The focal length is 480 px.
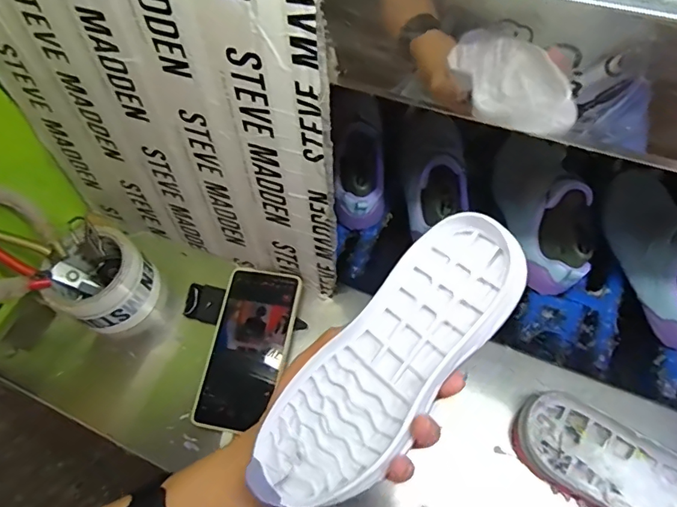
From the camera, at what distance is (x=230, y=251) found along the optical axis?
550mm

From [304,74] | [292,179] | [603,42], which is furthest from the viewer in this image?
[603,42]

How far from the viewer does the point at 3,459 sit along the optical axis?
48.09 inches

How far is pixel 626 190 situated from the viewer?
0.539m

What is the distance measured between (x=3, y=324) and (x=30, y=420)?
877 millimetres

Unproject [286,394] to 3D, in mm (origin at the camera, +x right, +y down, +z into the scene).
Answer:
(-35, 96, 326)

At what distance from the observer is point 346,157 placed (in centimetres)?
56.3

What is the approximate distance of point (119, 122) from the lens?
432 millimetres

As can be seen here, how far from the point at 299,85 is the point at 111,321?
13.47 inches

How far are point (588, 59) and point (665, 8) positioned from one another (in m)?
0.403

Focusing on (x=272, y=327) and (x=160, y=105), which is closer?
(x=160, y=105)

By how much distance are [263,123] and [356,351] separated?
0.579 feet

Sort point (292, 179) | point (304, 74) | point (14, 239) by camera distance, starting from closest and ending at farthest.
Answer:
1. point (304, 74)
2. point (292, 179)
3. point (14, 239)

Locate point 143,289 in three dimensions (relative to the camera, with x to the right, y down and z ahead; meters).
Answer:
(-0.214, 0.039, 0.525)

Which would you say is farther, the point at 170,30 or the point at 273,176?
the point at 273,176

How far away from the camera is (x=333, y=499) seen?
287mm

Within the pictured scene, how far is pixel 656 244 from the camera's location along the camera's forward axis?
491 mm

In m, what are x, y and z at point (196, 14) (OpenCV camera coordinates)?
(-0.088, -0.148, 0.297)

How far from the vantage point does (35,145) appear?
53.6 cm

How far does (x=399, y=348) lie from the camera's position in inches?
11.75

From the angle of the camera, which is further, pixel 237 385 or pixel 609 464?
pixel 237 385

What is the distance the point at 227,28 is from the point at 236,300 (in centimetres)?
29.4

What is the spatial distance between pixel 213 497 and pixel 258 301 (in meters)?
0.215
